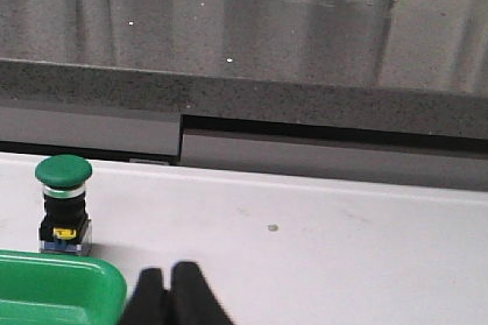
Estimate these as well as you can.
For the green button near (65, 170) to be kept by the crop, which half of the frame should be trimmed off, left or right?
right
If the image were mirrored left to right before planning, on which side, right or left, would the green button near (65, 170) appear?
right
